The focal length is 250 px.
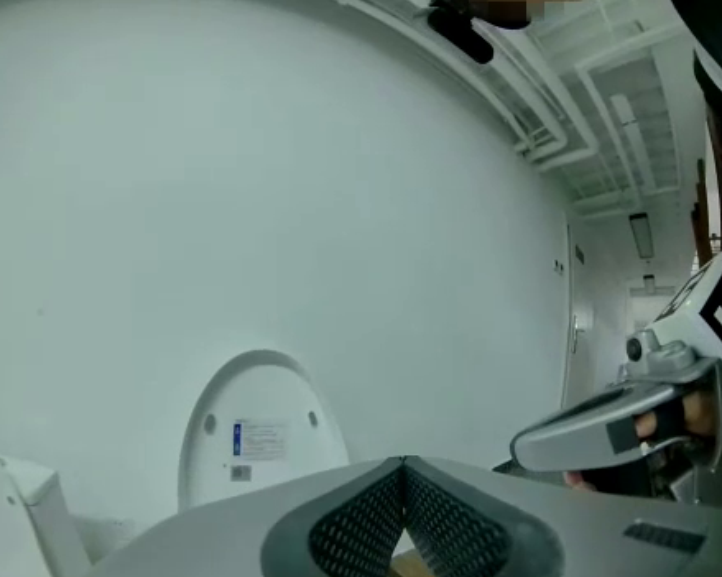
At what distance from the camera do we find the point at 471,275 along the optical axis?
1.089 m

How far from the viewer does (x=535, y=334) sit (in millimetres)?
1330

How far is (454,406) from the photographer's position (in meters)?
0.943

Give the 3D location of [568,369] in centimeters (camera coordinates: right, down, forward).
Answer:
(172.4, 61.8, 155.8)

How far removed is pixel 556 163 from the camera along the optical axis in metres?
1.496

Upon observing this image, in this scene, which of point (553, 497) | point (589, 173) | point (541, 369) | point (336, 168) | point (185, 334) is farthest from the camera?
point (589, 173)

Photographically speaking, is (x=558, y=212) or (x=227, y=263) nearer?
(x=227, y=263)

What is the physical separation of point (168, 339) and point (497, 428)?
1480 millimetres

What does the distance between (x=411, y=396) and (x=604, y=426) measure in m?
0.852

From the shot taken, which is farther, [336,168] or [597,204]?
[597,204]

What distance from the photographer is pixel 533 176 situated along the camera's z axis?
5.204 ft

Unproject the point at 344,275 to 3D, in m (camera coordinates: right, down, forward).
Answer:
(-0.053, -0.043, 0.805)

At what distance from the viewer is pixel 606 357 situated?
2.180 m

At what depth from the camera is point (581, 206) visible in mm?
2016

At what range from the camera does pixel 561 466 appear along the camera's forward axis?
8.3 cm

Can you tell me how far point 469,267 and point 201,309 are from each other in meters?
1.047

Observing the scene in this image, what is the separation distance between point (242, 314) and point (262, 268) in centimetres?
13.9

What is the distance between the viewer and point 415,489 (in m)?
0.075

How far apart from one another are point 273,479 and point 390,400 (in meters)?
0.460

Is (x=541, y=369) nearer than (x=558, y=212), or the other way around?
(x=541, y=369)

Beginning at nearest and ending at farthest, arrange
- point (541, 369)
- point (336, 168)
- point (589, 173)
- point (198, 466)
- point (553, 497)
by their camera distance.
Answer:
point (553, 497), point (198, 466), point (336, 168), point (541, 369), point (589, 173)

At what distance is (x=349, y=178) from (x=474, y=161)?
804 millimetres

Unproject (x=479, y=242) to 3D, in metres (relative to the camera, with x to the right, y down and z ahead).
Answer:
(0.577, -0.245, 1.150)
